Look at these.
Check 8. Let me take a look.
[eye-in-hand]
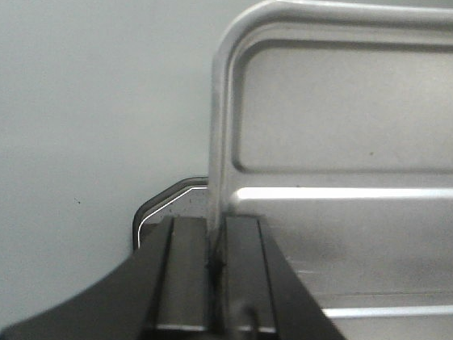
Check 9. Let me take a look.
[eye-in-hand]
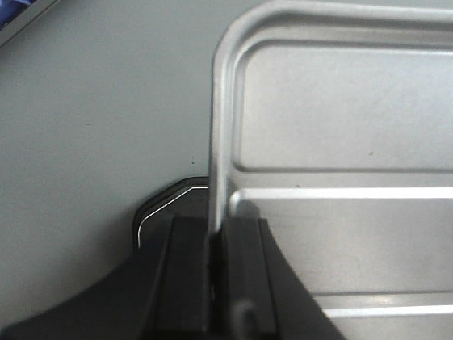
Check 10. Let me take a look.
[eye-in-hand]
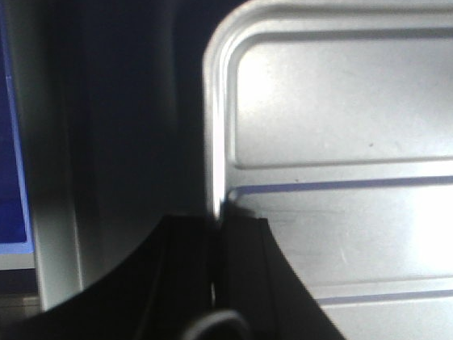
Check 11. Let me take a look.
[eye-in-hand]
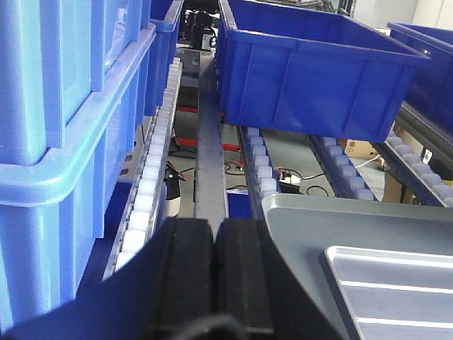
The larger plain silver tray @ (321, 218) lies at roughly 0.471 meters from the camera.
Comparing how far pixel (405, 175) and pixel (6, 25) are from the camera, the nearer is pixel (6, 25).
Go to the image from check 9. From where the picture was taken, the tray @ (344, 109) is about 0.127 meters away.
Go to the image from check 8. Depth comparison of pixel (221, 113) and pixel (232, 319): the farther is pixel (221, 113).
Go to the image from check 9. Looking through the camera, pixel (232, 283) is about 0.082 meters away.
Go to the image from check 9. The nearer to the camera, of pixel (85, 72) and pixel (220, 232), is pixel (220, 232).
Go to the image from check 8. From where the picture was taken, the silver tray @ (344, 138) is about 0.129 meters away.
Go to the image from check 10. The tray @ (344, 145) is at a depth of 0.130 meters.
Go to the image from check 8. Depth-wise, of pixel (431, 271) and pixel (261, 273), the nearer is pixel (261, 273).
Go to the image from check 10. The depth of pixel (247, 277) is 0.087 meters.
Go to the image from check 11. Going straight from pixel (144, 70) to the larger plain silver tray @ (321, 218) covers 0.361 meters.
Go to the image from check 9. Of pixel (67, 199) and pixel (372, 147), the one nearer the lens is pixel (372, 147).
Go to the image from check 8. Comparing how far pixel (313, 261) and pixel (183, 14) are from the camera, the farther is pixel (183, 14).
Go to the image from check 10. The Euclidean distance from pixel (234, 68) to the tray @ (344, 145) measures 0.045 meters.
